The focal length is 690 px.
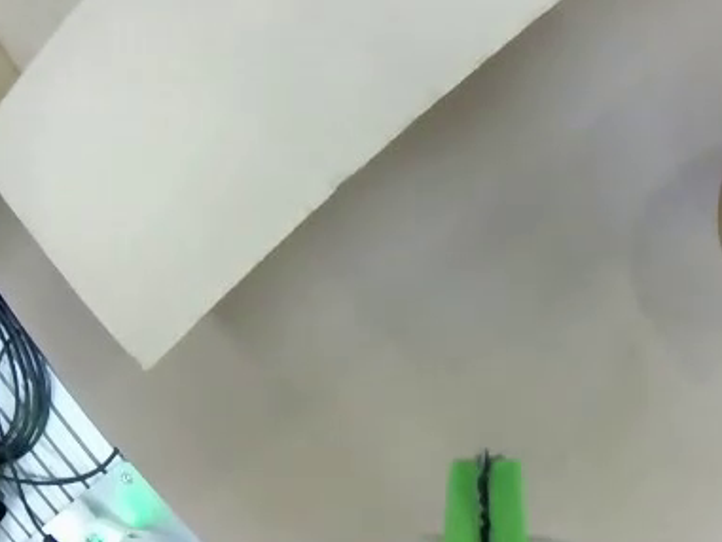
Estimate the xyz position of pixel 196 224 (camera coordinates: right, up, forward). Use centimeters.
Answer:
(-6.3, 1.8, 25.1)

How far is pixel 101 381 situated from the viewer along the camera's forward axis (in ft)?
1.275

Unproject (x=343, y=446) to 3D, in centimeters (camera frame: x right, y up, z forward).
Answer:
(-1.1, -9.7, 36.9)

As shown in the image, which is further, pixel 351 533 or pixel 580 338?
pixel 351 533

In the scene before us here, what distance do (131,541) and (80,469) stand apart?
0.285 ft

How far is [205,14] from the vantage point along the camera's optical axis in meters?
0.234

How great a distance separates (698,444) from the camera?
333 mm

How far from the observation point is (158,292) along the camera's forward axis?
261 millimetres

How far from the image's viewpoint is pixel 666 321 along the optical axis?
1.063ft

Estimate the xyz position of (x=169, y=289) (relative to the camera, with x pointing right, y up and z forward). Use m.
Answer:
(-0.076, -0.006, 0.260)

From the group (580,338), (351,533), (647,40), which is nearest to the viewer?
(647,40)

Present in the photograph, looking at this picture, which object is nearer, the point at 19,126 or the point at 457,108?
the point at 19,126

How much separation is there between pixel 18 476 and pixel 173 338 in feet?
1.503

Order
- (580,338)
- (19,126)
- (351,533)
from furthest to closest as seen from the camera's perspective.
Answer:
(351,533) → (580,338) → (19,126)

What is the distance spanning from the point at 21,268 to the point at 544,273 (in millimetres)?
307

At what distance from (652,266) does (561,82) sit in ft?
0.339

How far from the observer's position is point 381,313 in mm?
349

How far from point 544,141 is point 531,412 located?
142 millimetres

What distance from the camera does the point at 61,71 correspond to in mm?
248

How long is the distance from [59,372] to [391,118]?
0.925 feet

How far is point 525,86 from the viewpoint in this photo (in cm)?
31.4

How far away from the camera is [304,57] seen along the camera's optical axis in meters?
0.230
